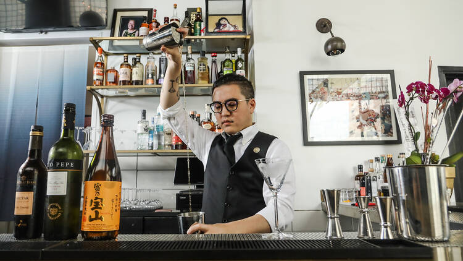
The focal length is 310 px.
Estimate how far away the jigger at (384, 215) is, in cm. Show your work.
Edges: (383, 196), (386, 239)
True size ≈ 8.3 cm
Size in the image = √((386 - 383)² + (239 - 196)²) = 43 px
Depth = focal length × true size / size in the image = 310 × 8.3 / 43 = 59.8 cm
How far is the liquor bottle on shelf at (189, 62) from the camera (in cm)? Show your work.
Edges: (189, 45), (189, 84)
True size ≈ 29.2 cm
Size in the image = 84 - 45 = 39 px
Depth = focal length × true size / size in the image = 310 × 29.2 / 39 = 232.1 cm
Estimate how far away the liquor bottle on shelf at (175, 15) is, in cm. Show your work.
Edges: (175, 3), (178, 26)
True size ≈ 19.5 cm
Size in the image = √((178 - 175)² + (26 - 3)²) = 23 px
Depth = focal length × true size / size in the image = 310 × 19.5 / 23 = 262.8 cm
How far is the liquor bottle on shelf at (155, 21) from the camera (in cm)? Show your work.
Edges: (154, 8), (154, 31)
True size ≈ 17.9 cm
Size in the image = 31 - 8 = 23 px
Depth = focal length × true size / size in the image = 310 × 17.9 / 23 = 241.3 cm
